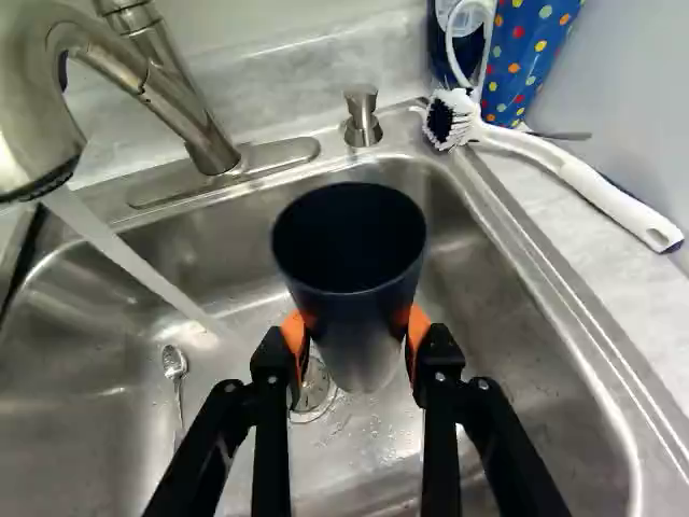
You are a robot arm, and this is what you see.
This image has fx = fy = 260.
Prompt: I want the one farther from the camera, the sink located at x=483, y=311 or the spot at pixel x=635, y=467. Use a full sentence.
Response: Of the sink located at x=483, y=311 and the spot at pixel x=635, y=467, the one farther from the camera is the sink located at x=483, y=311.

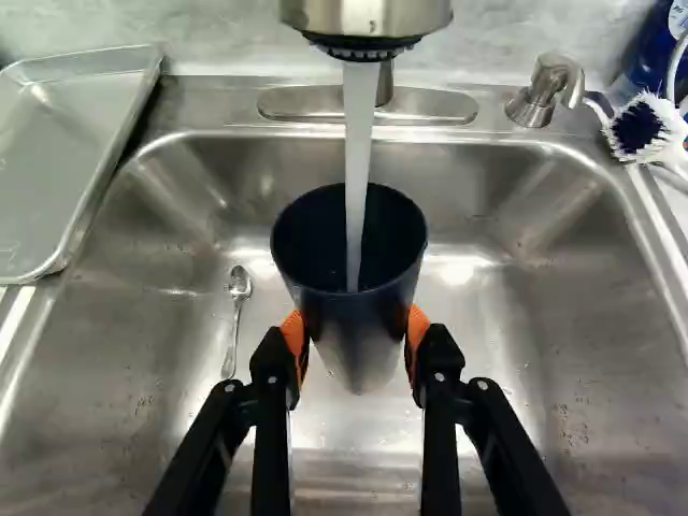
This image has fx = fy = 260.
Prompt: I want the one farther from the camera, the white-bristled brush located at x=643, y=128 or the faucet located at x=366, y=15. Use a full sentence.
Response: Of the white-bristled brush located at x=643, y=128 and the faucet located at x=366, y=15, the one farther from the camera is the white-bristled brush.

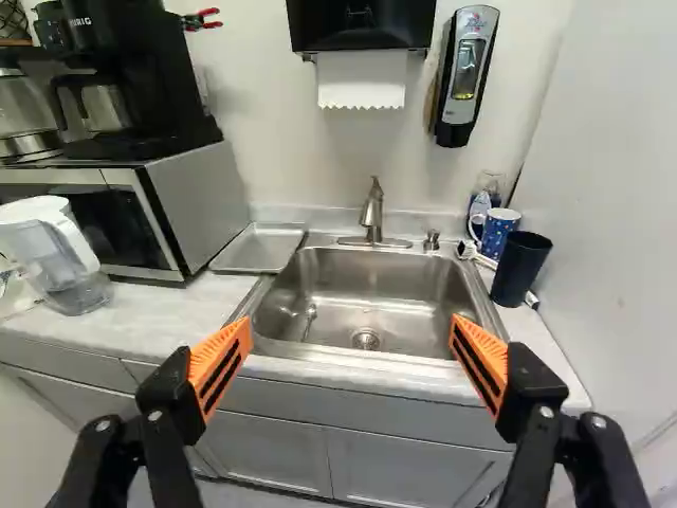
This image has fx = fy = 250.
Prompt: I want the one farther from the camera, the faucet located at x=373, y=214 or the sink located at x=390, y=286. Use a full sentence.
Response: Of the faucet located at x=373, y=214 and the sink located at x=390, y=286, the one farther from the camera is the sink.

